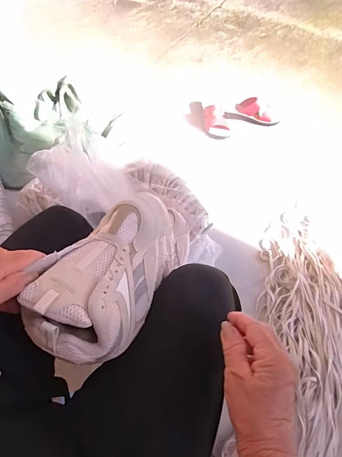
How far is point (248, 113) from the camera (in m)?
1.132
